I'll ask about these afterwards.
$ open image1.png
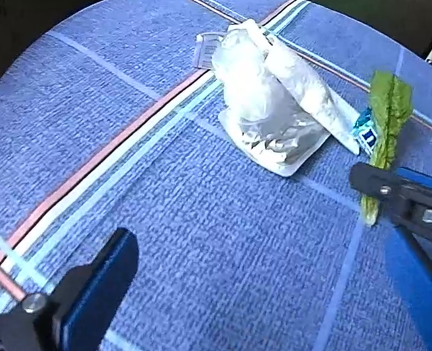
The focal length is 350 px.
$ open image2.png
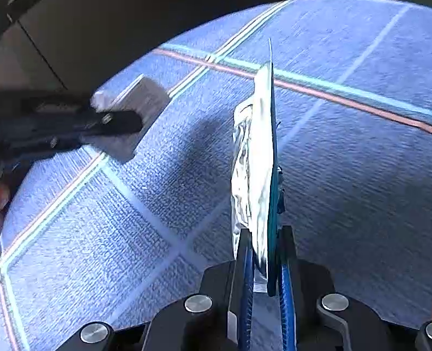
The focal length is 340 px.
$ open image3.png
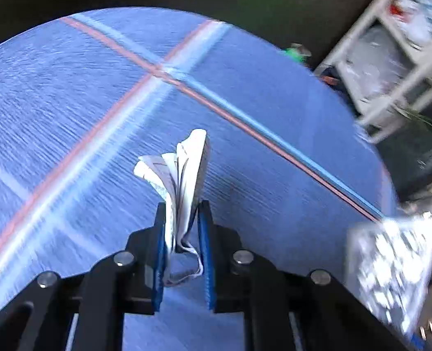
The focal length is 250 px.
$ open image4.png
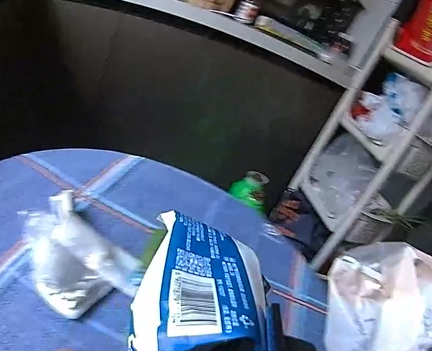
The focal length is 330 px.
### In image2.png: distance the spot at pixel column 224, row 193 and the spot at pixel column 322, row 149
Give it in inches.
2.9 in

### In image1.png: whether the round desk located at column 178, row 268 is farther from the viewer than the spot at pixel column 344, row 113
No

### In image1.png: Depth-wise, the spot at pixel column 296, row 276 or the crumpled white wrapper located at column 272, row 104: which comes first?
The spot at pixel column 296, row 276

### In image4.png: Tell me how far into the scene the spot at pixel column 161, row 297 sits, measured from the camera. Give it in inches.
4.4 in

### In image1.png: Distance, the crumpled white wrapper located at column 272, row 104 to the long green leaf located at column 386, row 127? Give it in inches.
3.7 in

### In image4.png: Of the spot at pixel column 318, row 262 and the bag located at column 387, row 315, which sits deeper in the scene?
The spot at pixel column 318, row 262

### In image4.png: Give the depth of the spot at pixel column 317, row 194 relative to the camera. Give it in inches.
43.3 in

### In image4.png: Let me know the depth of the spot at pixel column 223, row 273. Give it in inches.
5.0 in

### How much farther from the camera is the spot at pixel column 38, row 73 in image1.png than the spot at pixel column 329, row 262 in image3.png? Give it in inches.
1.3 in

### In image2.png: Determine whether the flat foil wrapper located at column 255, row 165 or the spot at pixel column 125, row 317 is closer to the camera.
The flat foil wrapper located at column 255, row 165

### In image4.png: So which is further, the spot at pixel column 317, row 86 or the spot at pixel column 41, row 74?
The spot at pixel column 317, row 86

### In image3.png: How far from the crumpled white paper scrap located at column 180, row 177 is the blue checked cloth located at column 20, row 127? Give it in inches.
4.9 in

